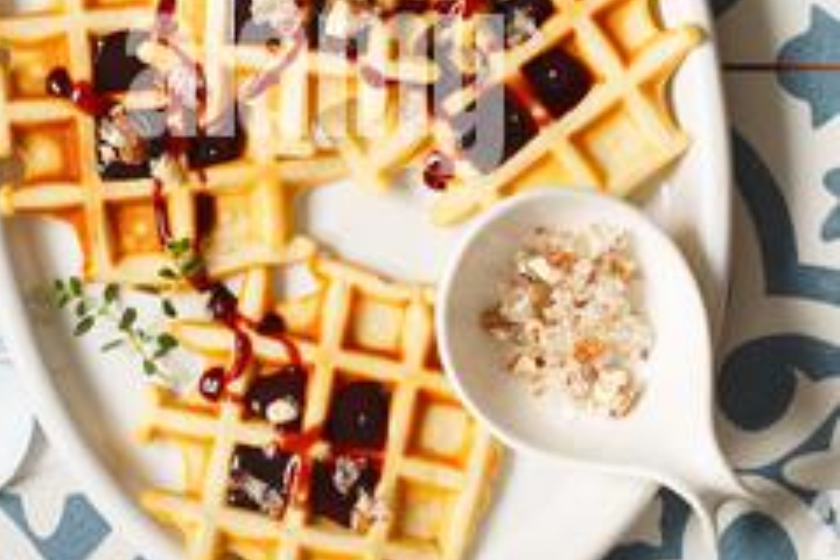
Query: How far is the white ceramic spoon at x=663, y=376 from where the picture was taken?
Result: 0.795 meters
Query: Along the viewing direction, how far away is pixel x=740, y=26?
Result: 0.826 meters
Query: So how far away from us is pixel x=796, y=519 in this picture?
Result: 0.831 meters
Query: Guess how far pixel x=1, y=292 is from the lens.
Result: 0.802 meters
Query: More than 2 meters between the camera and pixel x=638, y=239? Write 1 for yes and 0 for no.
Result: 0
